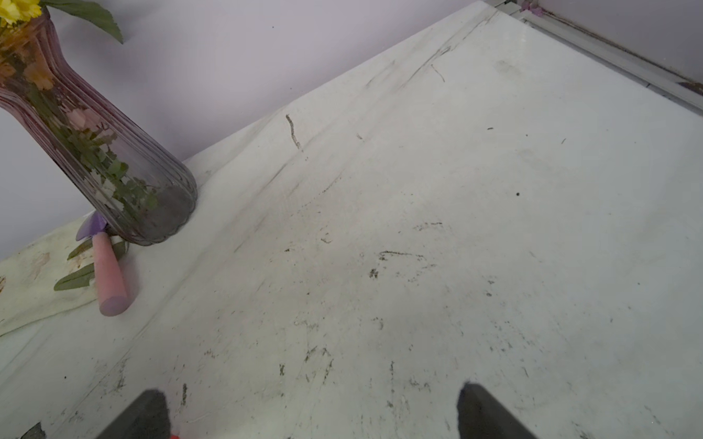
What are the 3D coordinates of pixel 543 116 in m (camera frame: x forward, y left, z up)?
(0.323, -0.161, 0.084)

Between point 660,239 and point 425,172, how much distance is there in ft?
0.513

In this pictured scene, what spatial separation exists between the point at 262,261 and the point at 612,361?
0.817 feet

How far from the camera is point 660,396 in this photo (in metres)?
0.203

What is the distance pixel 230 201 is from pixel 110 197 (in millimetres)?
118

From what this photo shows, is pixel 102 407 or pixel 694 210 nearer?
pixel 694 210

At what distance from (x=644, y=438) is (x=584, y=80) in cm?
26.1

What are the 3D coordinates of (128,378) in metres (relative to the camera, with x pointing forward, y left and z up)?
(0.291, 0.195, -0.128)

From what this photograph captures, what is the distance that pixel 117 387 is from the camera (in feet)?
0.945

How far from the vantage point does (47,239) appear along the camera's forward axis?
1.393ft

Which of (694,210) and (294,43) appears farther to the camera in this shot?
(294,43)

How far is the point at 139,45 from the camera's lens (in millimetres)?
369

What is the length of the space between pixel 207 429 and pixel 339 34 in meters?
0.419

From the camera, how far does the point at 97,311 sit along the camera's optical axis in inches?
13.57

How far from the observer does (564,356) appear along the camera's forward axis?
222 mm

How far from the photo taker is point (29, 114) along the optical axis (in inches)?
10.13

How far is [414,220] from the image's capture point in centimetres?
30.1

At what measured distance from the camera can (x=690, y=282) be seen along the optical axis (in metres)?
0.227

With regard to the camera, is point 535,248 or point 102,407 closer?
point 535,248

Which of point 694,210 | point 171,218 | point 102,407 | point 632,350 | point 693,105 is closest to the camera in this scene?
point 632,350

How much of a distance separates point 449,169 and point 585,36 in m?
0.252

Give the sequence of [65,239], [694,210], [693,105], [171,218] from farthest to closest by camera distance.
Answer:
[65,239], [171,218], [693,105], [694,210]

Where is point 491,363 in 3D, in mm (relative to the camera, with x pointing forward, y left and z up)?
(229, -82, -80)
